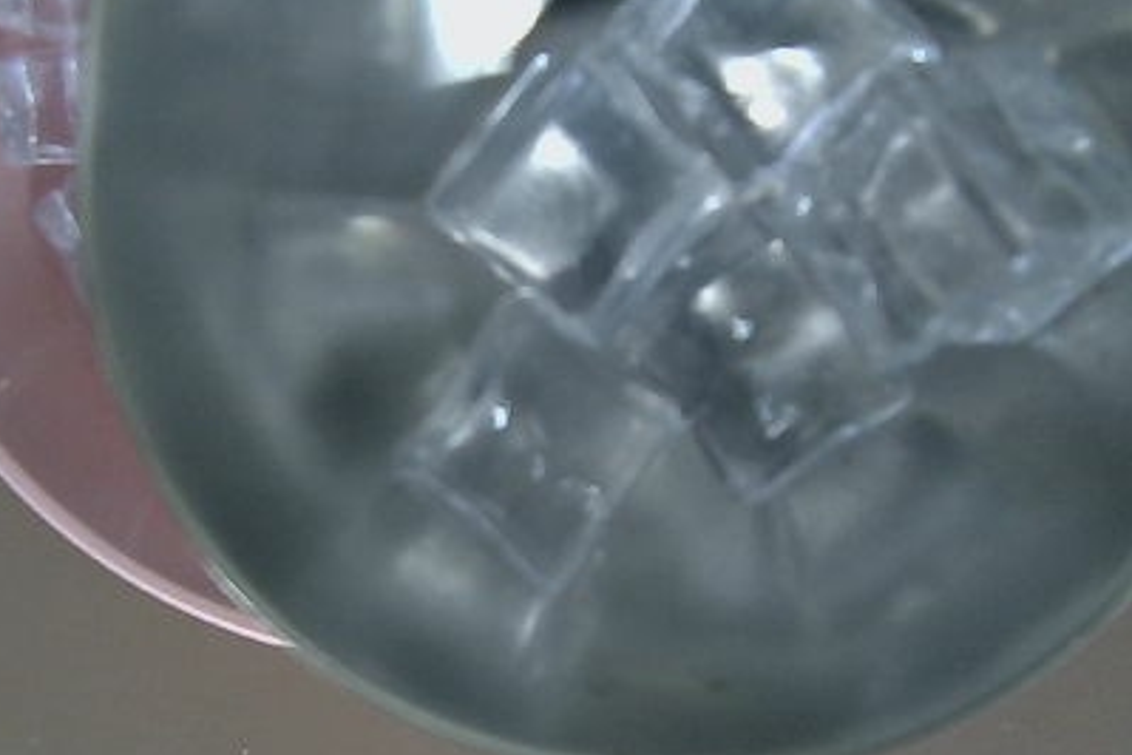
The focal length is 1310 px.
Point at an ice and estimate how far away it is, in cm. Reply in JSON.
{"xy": [540, 438], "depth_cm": 13.1}
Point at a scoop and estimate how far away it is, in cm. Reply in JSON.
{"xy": [313, 29], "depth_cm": 13.7}
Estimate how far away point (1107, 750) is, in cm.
29.0
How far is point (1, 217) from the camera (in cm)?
24.2
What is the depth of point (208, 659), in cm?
30.2
